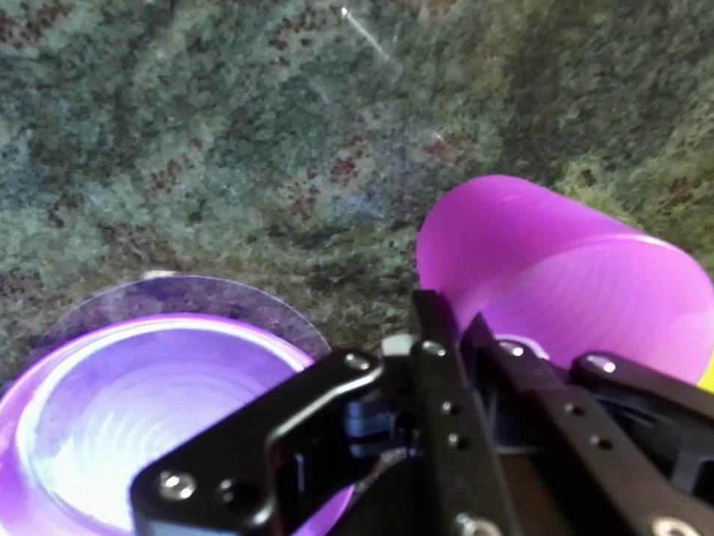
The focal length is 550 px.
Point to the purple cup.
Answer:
(573, 275)

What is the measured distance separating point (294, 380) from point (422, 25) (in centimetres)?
18.0

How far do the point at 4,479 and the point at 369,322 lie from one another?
0.651ft

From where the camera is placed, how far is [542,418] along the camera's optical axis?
97 mm

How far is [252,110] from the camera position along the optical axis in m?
0.23

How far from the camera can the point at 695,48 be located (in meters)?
0.26

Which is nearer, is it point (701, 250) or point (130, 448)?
point (130, 448)

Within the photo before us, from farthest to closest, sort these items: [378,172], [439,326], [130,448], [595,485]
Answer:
[130,448] → [378,172] → [439,326] → [595,485]

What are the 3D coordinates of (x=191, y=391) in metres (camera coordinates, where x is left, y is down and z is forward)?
(0.086, 0.064, 0.280)

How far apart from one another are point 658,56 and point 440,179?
0.12 m

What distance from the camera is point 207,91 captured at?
0.23m

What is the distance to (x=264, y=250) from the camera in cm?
26.0

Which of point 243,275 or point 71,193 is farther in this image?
point 243,275

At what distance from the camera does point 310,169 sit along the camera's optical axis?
0.25 meters

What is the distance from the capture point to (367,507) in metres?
0.08

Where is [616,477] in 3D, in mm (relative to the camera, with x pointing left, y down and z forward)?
(-37, 30, 79)

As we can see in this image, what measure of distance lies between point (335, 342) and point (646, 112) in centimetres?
19.1

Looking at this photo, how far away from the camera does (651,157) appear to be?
0.920ft
